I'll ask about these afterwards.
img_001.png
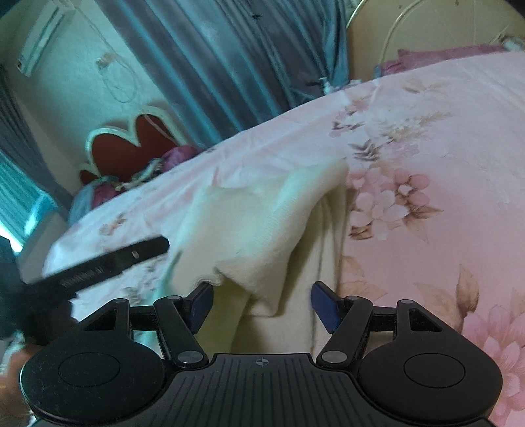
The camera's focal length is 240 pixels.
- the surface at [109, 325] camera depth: 72 mm
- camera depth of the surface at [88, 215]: 788 mm
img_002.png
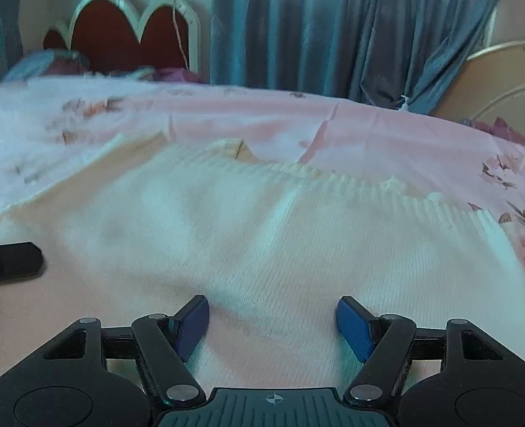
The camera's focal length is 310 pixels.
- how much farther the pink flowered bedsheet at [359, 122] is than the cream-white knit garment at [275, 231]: 161 mm
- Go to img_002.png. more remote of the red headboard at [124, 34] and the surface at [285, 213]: the red headboard at [124, 34]
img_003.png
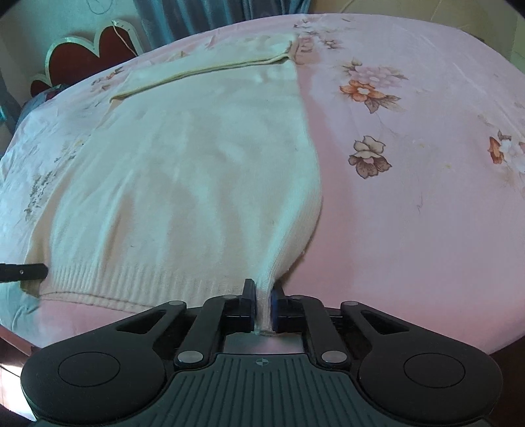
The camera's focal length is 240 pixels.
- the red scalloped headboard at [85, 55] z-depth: 1245 mm
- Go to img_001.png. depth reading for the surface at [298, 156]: 339 mm
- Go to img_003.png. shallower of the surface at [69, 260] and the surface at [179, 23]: the surface at [69, 260]
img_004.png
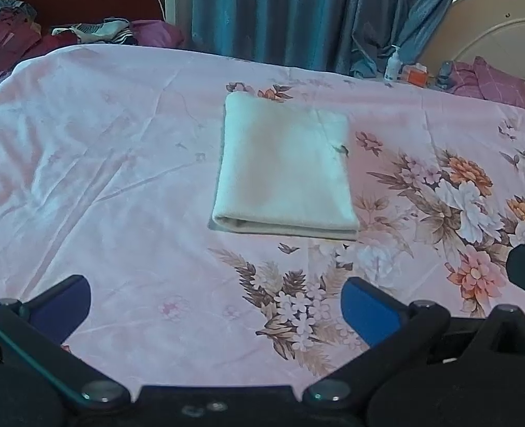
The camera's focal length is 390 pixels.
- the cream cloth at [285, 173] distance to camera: 516 mm
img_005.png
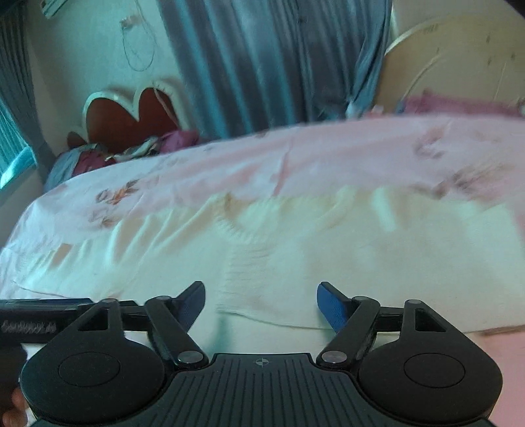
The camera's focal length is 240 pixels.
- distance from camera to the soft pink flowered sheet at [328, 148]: 363 mm
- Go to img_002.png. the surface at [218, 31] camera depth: 1391 mm
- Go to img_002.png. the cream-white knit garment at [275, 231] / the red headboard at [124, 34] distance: 1933 mm
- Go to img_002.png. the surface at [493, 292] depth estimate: 164 mm
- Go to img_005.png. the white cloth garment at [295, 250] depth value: 228 mm
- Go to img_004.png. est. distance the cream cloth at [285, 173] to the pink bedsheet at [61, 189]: 306 mm
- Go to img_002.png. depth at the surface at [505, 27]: 928 mm
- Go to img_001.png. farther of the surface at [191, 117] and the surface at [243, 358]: the surface at [191, 117]
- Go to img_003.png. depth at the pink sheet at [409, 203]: 173 mm
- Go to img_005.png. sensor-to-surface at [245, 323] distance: 187 mm
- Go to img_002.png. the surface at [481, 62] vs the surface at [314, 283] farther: the surface at [481, 62]
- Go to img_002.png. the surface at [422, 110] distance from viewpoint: 1260 mm
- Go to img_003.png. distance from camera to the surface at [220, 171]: 218 mm
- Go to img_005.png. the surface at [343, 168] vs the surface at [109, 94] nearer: the surface at [343, 168]
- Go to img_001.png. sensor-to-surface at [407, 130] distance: 258 mm
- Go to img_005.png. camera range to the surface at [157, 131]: 1619 mm
